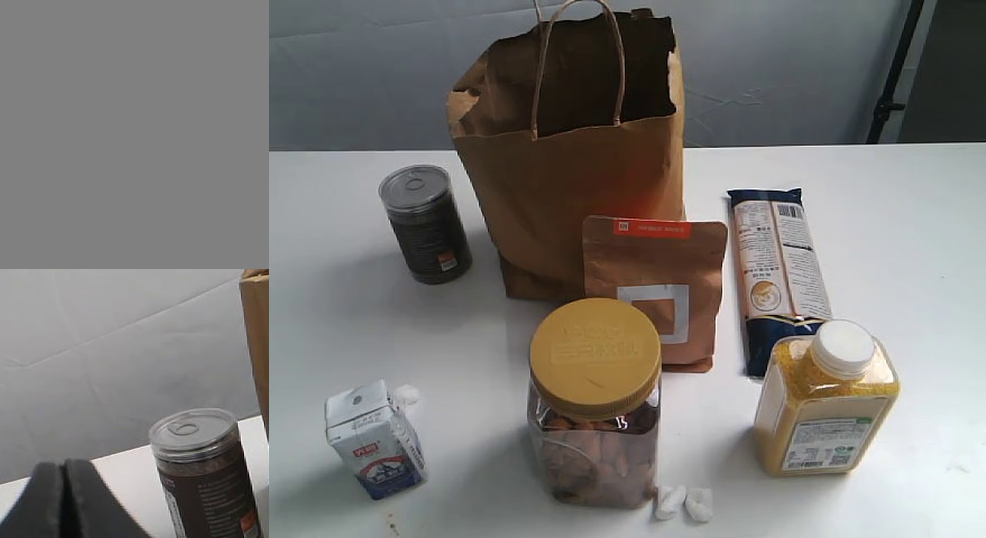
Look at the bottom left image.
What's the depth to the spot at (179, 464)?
401 millimeters
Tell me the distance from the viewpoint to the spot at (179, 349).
864 millimeters
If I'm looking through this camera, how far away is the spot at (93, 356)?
848 millimeters
